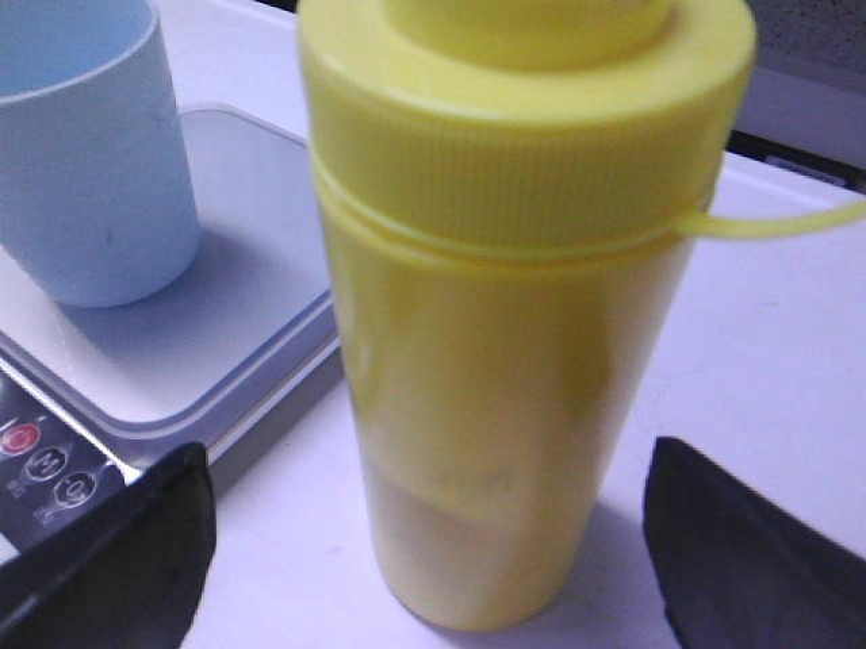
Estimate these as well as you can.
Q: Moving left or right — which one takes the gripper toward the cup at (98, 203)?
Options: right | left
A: left
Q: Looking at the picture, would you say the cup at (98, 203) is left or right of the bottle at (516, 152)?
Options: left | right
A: left
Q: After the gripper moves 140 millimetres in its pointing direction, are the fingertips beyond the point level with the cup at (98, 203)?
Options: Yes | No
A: Yes
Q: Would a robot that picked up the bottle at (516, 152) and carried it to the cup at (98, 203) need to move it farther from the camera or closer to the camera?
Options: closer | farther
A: farther
